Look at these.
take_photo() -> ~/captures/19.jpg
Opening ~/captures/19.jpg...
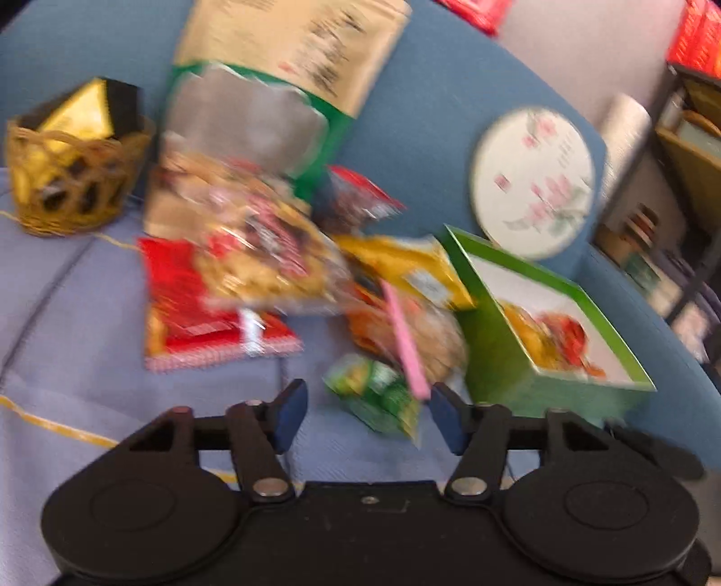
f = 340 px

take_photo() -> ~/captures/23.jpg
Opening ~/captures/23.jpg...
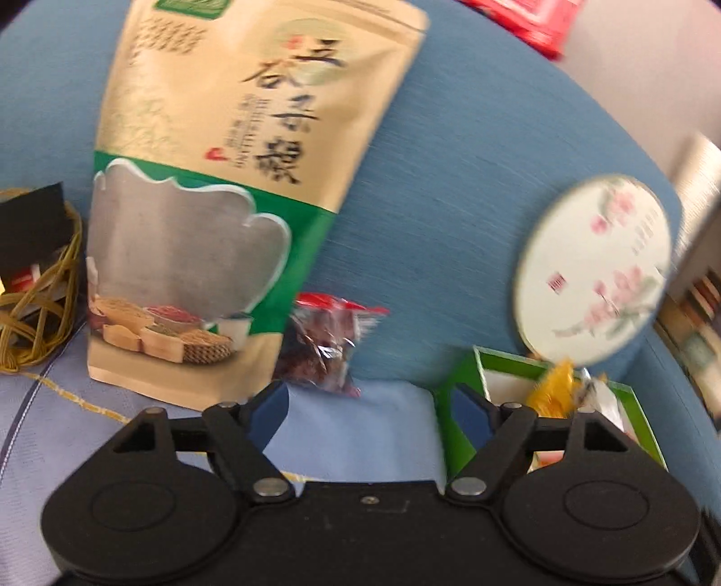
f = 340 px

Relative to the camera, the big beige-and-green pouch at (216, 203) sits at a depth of 6.0 inches.
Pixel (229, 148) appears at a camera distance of 5.6 inches.
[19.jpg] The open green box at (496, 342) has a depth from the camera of 9.9 inches.
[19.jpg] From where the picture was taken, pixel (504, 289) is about 17.0 inches away.
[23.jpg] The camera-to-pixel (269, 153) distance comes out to 6.0 inches.
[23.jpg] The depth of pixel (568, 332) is 11.4 inches.
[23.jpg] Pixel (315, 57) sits 5.6 inches from the camera.
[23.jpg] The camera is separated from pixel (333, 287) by 9.7 inches.
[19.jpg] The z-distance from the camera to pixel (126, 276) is 7.3 inches.
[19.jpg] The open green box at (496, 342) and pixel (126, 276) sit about 10.9 inches from each other.
